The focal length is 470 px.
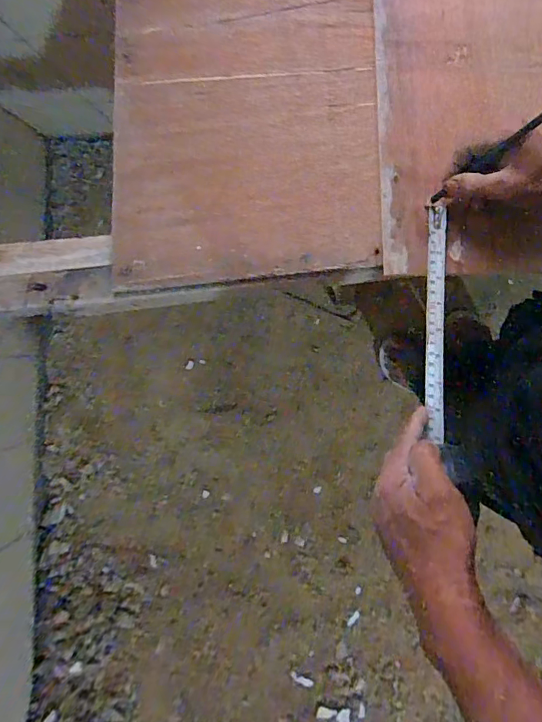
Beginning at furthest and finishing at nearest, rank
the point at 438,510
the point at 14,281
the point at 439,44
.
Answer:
1. the point at 14,281
2. the point at 439,44
3. the point at 438,510

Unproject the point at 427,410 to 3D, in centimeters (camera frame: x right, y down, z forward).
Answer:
(15.3, 3.9, 45.7)

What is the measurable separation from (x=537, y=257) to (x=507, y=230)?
3.8cm

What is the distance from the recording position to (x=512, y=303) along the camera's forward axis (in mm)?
416

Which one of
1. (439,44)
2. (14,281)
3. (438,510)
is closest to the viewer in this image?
(438,510)

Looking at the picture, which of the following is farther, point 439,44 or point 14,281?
point 14,281

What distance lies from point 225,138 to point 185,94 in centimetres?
7.3

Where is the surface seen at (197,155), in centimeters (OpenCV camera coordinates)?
(-7.9, -22.7, 48.3)

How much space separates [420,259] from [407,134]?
0.14 meters

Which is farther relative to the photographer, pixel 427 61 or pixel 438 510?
pixel 427 61

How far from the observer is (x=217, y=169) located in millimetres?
481

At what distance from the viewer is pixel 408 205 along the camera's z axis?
0.44 meters

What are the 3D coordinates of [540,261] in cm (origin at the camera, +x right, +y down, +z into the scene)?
(25.5, -9.6, 39.4)

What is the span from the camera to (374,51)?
44.2cm

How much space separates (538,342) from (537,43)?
1.117ft

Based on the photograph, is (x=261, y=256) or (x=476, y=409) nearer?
(x=476, y=409)

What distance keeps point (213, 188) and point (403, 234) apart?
8.17 inches

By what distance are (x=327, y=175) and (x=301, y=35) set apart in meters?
0.18

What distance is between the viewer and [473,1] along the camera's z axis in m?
0.42

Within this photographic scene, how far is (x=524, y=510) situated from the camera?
0.40 m

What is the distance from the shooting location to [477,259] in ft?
1.38

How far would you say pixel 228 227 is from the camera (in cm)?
48.3

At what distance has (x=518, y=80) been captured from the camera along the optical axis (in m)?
0.41
